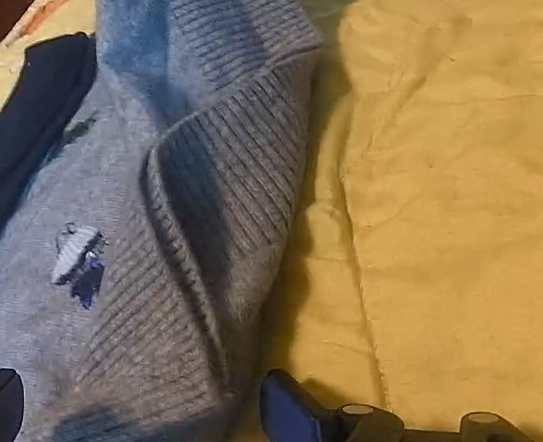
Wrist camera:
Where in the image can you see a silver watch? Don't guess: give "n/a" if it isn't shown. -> n/a
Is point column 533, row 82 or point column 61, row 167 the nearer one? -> Point column 533, row 82, I think.
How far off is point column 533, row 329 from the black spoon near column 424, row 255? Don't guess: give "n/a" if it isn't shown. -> n/a
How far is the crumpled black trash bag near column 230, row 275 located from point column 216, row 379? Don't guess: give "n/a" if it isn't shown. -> n/a
